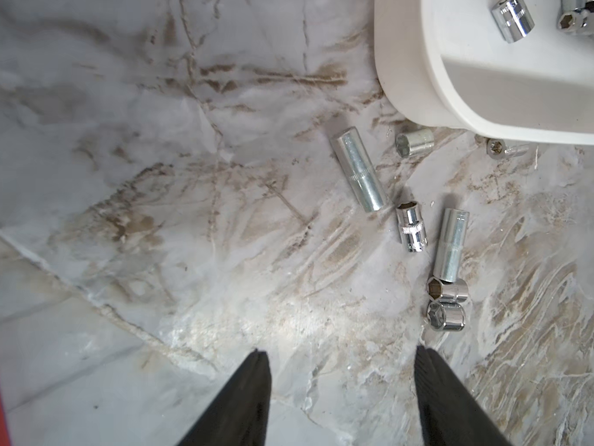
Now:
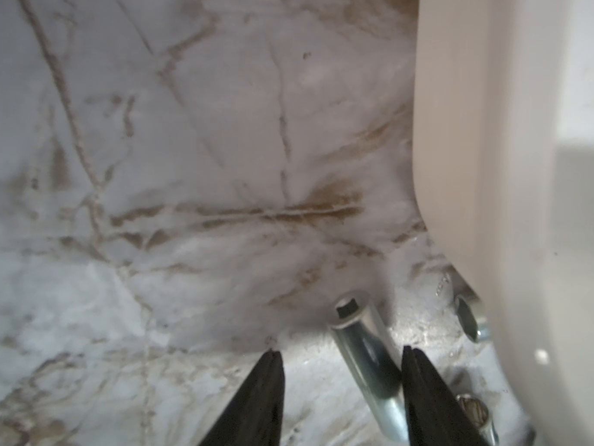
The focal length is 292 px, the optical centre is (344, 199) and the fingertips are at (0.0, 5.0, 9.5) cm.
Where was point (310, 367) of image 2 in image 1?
[318, 182]
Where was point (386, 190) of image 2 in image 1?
[358, 72]
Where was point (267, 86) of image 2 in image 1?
[296, 2]
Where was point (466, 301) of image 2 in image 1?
[402, 136]
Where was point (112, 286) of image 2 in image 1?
[197, 116]
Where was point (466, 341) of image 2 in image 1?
[402, 168]
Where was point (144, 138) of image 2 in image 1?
[225, 21]
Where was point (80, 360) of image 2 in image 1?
[170, 169]
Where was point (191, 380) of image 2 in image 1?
[244, 188]
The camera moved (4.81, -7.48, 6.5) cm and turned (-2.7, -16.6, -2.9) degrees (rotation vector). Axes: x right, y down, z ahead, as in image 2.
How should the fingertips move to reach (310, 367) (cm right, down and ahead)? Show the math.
Match in image 1: (318, 182)
Lens distortion: small
Corrected for the turn = (318, 182) rotated by (2.7, 16.6, 2.9) degrees = (405, 169)
Disparity in y = 169 - 367 = -198 px
Pixels from centre = 169 - 199 = -30 px
Depth = (focal length × move down - pixels from centre × move ahead) / disparity = (292 × (-7.48) - (-30) × 6.5) / (-198) = (-2184.16 - (-195)) / (-198) = -1989.16 / (-198) = 10.0 cm
Right of the camera ≈ -1.2 cm
Down from the camera ≈ 5.4 cm
Offset = (right, down, depth) - fingertips = (-1.2, 5.4, 10.0) - (0.0, 5.0, 9.5) = (-1.2, 0.4, 0.5) cm
Would closing now pinch that exact spot? yes
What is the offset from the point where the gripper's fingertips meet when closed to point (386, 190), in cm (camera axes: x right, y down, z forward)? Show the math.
Match in image 1: (358, 72)
Lens distortion: small, but non-square pixels can throw off triangulation
Depth ≈ 9.6 cm
Right of the camera = (x - centre x) × depth / focal length = (386 - 344) × 9.6 / 292 = 1.4 cm
Down from the camera = (y - centre y) × depth / focal length = (190 - 199) × 9.6 / 292 = -0.3 cm
Offset = (right, down, depth) - fingertips = (1.4, -0.3, 9.6) - (0.0, 5.0, 9.5) = (1.4, -5.3, 0.1) cm
Would closing now pinch that exact spot? no
